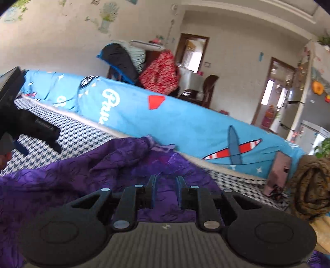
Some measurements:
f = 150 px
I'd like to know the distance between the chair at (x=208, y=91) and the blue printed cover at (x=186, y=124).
1.696m
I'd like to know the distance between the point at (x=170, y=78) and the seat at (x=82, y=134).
1.105m
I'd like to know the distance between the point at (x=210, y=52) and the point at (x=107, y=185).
4.160m
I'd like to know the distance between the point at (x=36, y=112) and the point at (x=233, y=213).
0.801m
